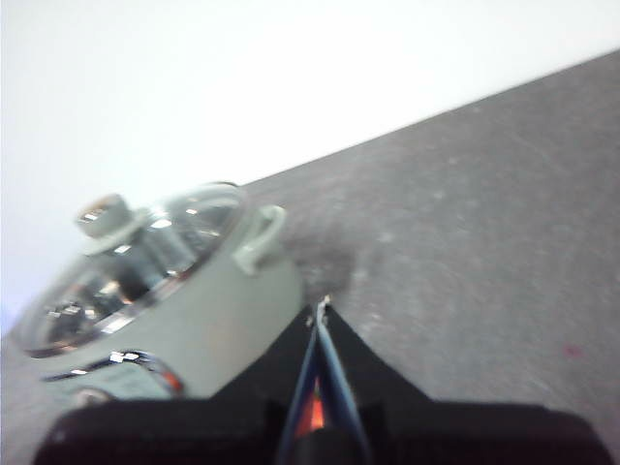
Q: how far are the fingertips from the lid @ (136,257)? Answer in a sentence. The gap is 13.5 inches.
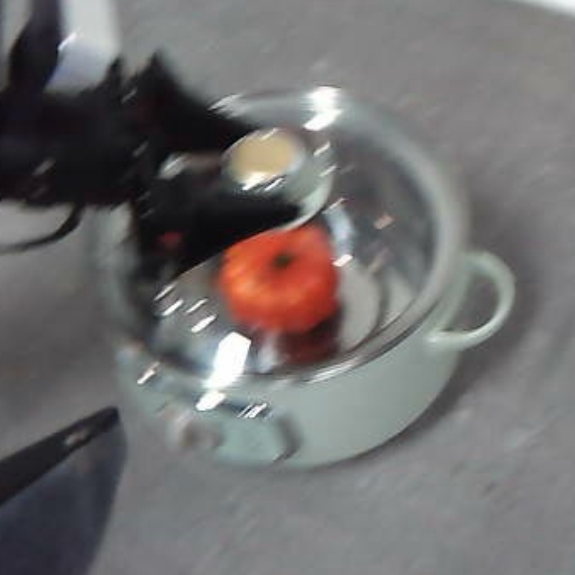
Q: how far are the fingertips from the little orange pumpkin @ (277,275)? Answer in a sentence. The gap is 14.6 inches.
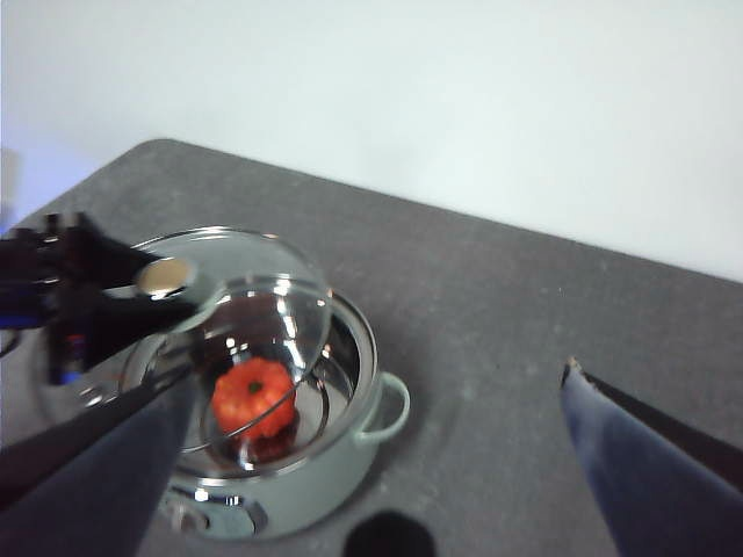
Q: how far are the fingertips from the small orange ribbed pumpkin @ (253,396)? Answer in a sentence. The gap is 15.3 inches.
